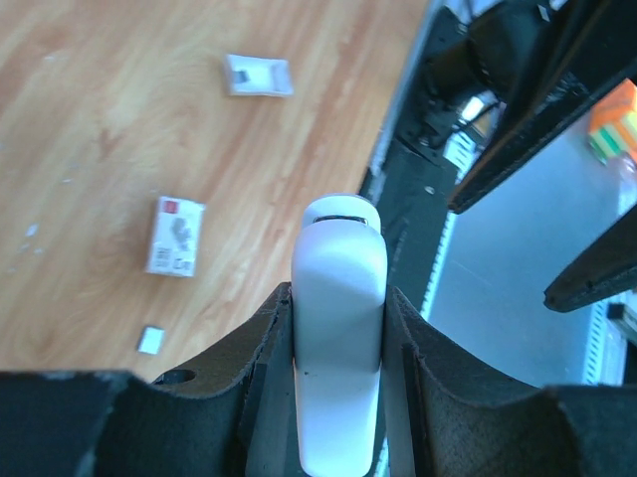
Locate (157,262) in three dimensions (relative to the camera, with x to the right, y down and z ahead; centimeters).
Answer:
(-10.9, 1.7, 30.0)

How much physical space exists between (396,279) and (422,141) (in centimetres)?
15.6

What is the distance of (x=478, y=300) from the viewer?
0.503 m

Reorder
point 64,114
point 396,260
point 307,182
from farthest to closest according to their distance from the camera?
point 396,260
point 307,182
point 64,114

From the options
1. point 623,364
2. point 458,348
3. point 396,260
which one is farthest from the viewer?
point 623,364

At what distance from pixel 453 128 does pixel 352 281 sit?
0.425 meters

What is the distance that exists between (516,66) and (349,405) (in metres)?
0.360

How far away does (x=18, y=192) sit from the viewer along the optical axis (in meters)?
0.278

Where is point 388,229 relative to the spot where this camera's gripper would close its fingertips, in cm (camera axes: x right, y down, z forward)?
(6.4, -2.8, 28.4)

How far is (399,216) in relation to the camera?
442mm

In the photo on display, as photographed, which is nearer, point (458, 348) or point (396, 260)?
point (458, 348)

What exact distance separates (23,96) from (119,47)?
74mm

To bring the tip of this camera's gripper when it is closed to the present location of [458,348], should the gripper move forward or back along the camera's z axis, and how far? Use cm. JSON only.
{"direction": "back", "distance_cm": 5.8}

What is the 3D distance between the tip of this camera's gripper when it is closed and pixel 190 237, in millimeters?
191

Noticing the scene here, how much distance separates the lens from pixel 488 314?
0.510 m

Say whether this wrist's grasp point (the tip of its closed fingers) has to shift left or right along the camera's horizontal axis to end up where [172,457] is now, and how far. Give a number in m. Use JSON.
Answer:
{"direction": "left", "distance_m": 0.023}

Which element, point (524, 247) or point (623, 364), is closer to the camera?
point (524, 247)

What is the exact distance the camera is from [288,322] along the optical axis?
0.370 ft

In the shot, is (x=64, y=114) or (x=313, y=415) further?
(x=64, y=114)

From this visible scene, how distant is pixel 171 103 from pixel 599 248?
0.998 feet

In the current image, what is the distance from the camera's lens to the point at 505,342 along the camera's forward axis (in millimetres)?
523

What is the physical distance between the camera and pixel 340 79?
0.426m

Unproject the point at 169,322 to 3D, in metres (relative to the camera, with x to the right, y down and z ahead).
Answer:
(-0.107, 0.061, 0.316)

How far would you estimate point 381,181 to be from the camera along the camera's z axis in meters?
0.437

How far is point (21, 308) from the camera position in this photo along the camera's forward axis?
0.892ft

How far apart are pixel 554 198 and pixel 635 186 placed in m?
0.299

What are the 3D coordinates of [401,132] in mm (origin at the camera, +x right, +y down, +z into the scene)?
(88, -112, 451)
